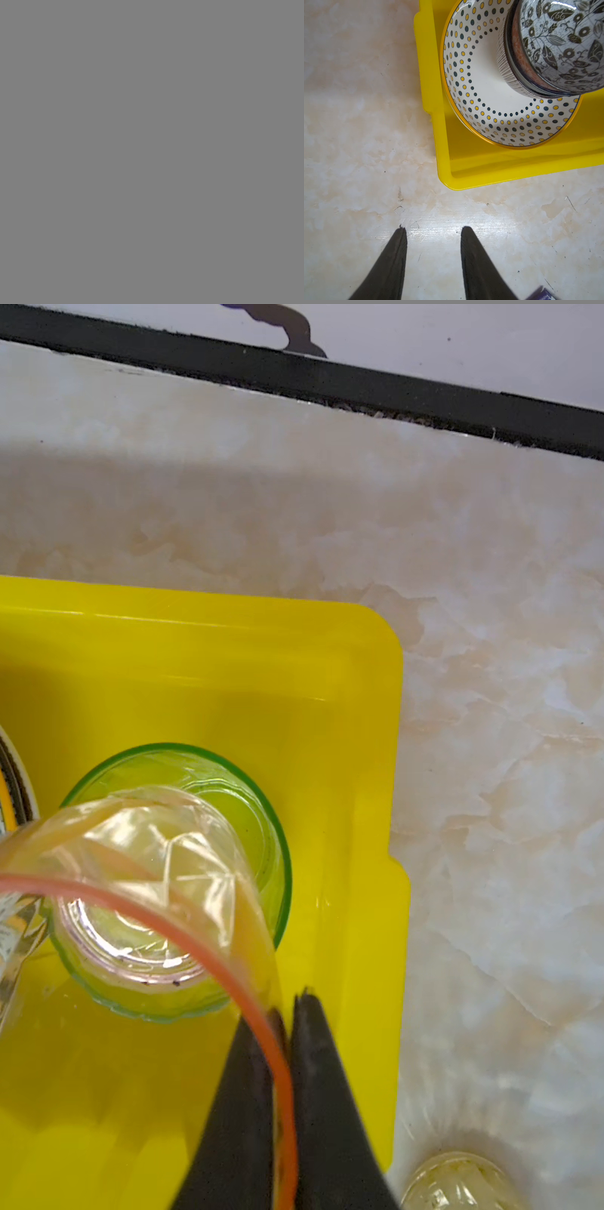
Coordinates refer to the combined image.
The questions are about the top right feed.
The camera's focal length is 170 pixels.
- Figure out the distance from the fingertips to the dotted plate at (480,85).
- 198mm.
